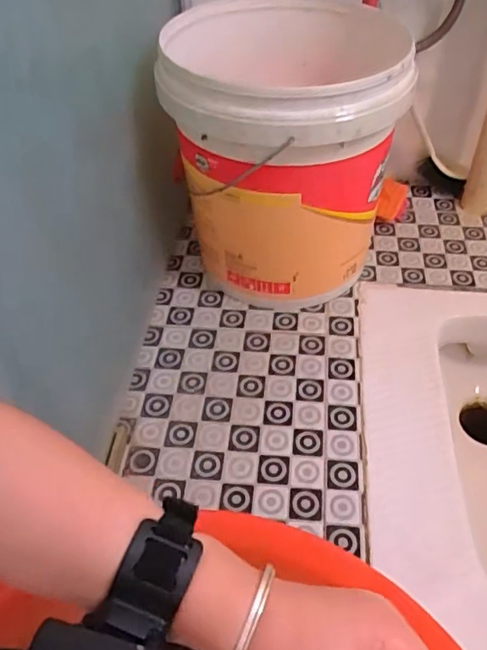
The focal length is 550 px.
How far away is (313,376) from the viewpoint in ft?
2.30

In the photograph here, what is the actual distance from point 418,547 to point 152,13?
66.9cm

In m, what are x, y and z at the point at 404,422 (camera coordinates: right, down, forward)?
(0.193, 0.116, 0.653)

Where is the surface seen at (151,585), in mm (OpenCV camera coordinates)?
(-45, 129, 282)

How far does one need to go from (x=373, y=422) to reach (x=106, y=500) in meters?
0.43

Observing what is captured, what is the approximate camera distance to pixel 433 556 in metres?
0.55

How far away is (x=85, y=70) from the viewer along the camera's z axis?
544 millimetres

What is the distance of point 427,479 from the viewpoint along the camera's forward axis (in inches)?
23.76

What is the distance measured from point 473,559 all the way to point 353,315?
0.34 metres

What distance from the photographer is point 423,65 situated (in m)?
0.77

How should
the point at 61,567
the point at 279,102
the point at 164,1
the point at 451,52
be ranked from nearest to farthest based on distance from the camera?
1. the point at 61,567
2. the point at 279,102
3. the point at 164,1
4. the point at 451,52

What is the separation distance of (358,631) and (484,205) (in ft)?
2.50

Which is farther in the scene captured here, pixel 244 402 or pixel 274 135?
pixel 244 402

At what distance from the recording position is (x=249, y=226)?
67.5 cm

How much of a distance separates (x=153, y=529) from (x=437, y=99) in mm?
752

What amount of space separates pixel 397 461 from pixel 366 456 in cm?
3.6

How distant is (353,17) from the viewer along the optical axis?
0.67m

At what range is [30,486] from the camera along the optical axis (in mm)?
284

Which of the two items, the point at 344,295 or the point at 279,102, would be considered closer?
the point at 279,102

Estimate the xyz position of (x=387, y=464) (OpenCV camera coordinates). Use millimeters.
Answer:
(163, 158, 621)

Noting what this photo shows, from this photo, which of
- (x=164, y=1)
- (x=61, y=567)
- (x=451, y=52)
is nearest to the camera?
(x=61, y=567)

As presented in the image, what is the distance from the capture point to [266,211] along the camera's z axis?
2.115ft
